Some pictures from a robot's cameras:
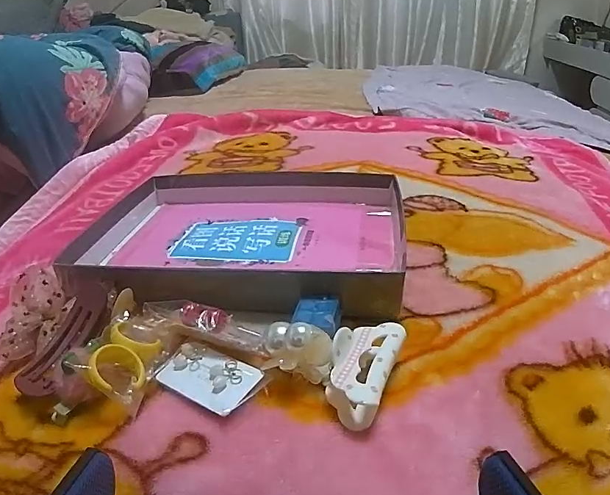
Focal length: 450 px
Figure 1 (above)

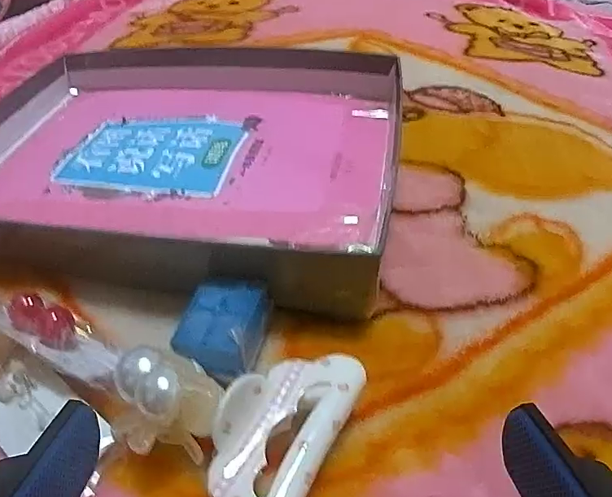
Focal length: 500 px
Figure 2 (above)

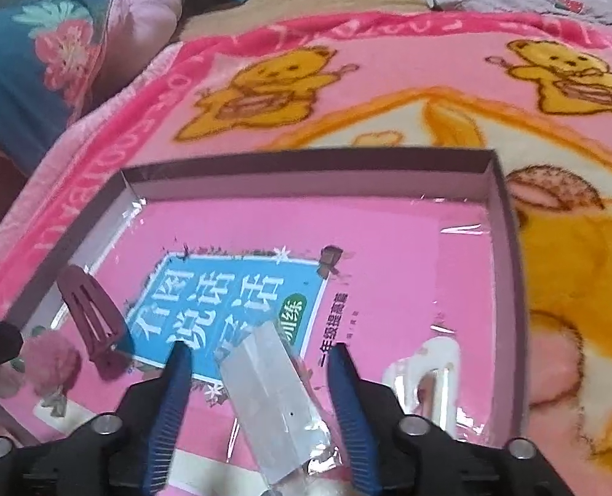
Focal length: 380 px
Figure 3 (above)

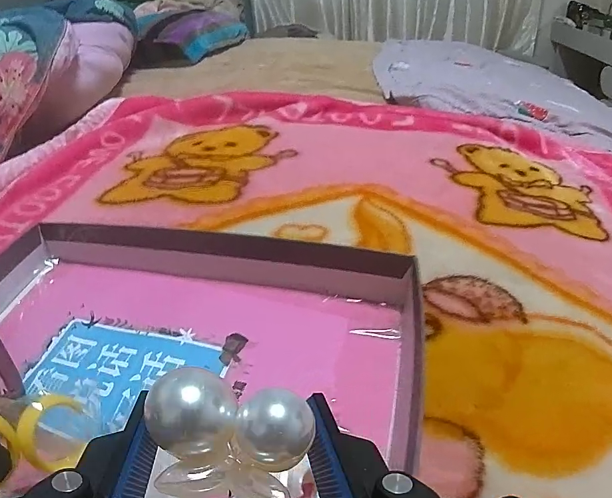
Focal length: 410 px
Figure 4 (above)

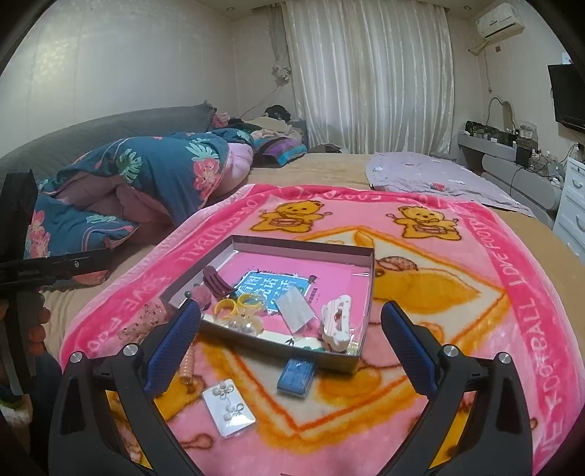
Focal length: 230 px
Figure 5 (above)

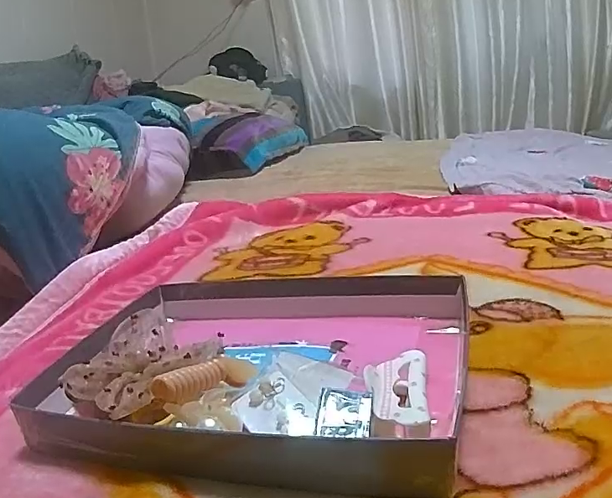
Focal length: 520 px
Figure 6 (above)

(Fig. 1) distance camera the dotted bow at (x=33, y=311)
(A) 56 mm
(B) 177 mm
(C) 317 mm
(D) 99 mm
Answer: (C)
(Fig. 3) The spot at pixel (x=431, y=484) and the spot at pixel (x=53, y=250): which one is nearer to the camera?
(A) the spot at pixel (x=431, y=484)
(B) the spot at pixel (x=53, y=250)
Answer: (A)
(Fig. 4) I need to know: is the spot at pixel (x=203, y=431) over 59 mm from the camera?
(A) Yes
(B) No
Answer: (A)
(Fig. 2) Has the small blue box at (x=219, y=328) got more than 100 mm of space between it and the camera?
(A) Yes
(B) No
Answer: (A)
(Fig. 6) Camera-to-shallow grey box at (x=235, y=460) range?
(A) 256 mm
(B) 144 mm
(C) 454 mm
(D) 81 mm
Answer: (A)
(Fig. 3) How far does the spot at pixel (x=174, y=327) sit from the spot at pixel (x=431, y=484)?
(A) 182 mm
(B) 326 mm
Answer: (A)
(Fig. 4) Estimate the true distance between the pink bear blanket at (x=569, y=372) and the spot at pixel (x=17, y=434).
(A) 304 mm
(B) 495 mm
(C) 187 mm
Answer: (A)
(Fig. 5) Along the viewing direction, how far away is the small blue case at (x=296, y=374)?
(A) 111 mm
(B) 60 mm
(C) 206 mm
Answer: (C)
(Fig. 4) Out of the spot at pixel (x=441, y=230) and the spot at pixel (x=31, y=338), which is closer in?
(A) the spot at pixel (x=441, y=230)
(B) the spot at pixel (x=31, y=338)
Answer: (B)
